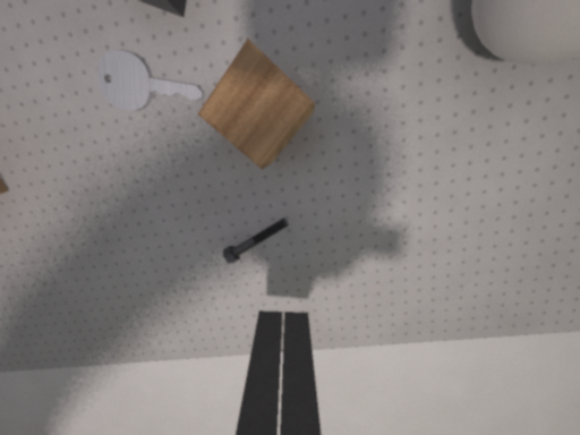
farther target (the block at (256, 107), the bolt at (235, 252)) ... bolt
point (457, 5) distance from the block at (256, 107) (millimeters) ... 102
which farther the key at (135, 82) vs point (159, 275) ... point (159, 275)
